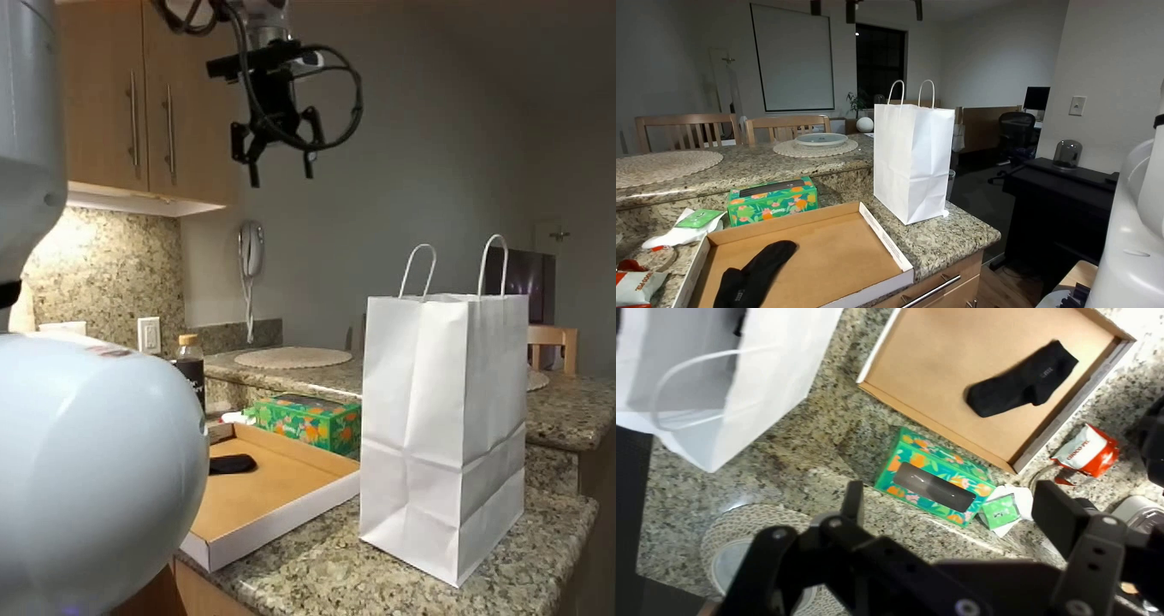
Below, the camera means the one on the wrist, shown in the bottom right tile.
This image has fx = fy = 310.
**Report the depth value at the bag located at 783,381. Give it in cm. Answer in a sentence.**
The distance from the camera to the bag located at 783,381 is 47.4 cm.

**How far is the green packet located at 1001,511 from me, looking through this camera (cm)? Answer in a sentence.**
The camera is separated from the green packet located at 1001,511 by 72.8 cm.

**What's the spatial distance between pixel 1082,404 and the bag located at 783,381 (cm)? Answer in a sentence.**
Measured in 3D, the distance from pixel 1082,404 to the bag located at 783,381 is 59.1 cm.

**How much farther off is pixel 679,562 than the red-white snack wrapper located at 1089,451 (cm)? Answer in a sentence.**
Measured from the camera, pixel 679,562 sits behind the red-white snack wrapper located at 1089,451 by 10.8 cm.

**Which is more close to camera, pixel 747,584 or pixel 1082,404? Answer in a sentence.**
Checking pixel 747,584 against pixel 1082,404, the one with less depth is pixel 747,584.

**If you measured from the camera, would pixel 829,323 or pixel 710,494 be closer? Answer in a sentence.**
Of pixel 829,323 and pixel 710,494, the camera is closer to pixel 829,323.

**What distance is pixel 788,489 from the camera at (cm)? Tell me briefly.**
Pixel 788,489 sits 64.9 cm from the camera.

